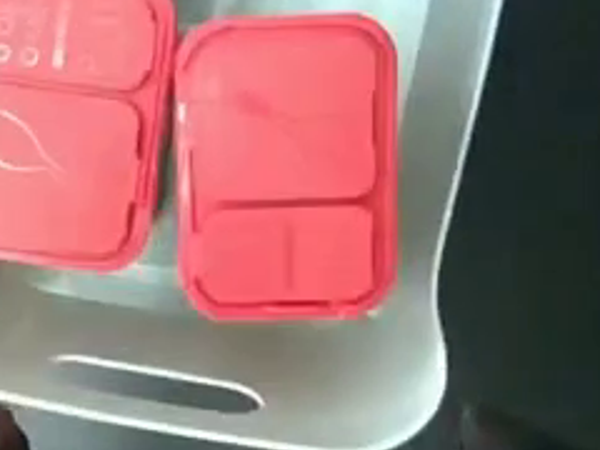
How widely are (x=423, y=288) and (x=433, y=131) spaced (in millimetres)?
44

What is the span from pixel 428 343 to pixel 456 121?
0.195ft

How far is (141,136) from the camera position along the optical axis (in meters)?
0.173

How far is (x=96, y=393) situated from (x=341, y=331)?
0.082 meters

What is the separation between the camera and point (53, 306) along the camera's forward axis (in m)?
0.233

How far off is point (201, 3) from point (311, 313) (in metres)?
0.113

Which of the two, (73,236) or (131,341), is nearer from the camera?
(73,236)

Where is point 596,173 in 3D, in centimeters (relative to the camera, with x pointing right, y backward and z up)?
(9.2, -27.7, 1.5)

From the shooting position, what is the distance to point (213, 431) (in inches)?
7.29

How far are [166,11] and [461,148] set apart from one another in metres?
0.087

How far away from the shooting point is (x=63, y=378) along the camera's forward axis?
195 mm

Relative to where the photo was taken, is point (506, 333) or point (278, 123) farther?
point (506, 333)

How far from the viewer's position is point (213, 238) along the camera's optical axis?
7.19 inches

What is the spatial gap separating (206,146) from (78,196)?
3.0 cm

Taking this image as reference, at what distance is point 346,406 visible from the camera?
20.3cm

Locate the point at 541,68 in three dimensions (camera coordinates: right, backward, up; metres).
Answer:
(0.072, -0.271, 0.047)

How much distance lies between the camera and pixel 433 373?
0.669ft

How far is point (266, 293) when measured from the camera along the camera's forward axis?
185 mm

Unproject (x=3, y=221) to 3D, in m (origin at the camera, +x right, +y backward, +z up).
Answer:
(-0.065, -0.170, 0.001)

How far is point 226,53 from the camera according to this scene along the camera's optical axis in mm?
179
